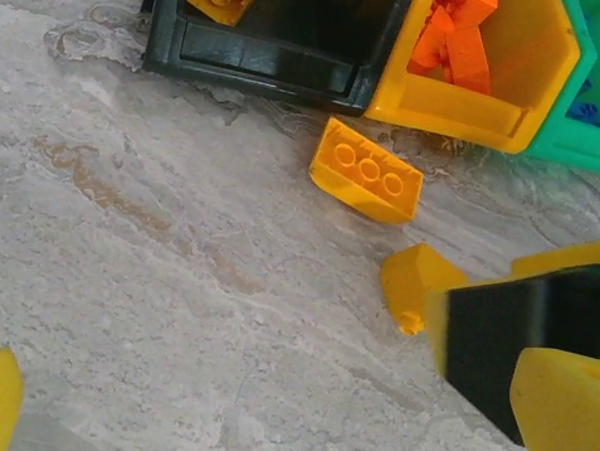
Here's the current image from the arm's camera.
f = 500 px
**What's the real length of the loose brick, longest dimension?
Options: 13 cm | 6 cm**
6 cm

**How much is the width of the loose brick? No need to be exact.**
4 cm.

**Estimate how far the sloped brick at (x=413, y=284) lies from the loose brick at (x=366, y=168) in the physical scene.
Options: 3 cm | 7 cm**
7 cm

